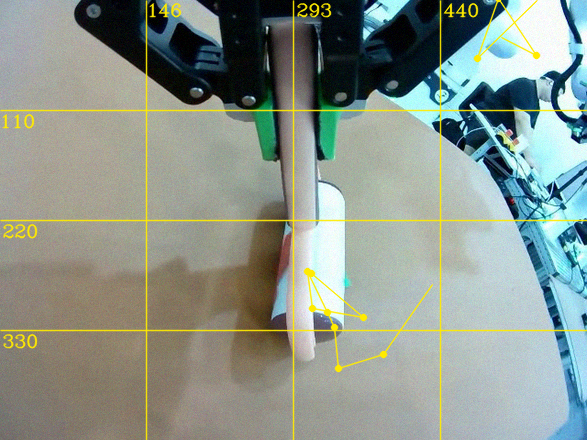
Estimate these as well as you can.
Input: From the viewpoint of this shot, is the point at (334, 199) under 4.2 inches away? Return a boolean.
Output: False
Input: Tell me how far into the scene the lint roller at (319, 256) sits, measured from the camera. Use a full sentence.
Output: The range from the camera to the lint roller at (319, 256) is 7.3 inches.
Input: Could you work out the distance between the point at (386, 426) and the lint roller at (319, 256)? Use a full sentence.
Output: The Euclidean distance from the point at (386, 426) to the lint roller at (319, 256) measures 5.4 inches.
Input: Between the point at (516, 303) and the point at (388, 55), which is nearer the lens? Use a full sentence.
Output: Comparing the point at (388, 55) with the point at (516, 303), the nearer to the camera is the point at (388, 55).
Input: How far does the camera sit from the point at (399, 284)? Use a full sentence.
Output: In camera coordinates, the point at (399, 284) has a depth of 11.1 inches.
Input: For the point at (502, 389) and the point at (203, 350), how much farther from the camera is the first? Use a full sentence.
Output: The distance from the camera to the point at (502, 389) exceeds that to the point at (203, 350) by 5.0 inches.
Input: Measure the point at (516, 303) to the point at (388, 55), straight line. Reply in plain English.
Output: Straight-line distance, the point at (516, 303) to the point at (388, 55): 19.4 inches.
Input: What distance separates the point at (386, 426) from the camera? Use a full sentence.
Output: The camera is separated from the point at (386, 426) by 7.6 inches.
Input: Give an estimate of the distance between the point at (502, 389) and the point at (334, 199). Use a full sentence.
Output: The real-world distance between the point at (502, 389) and the point at (334, 199) is approximately 12.2 inches.
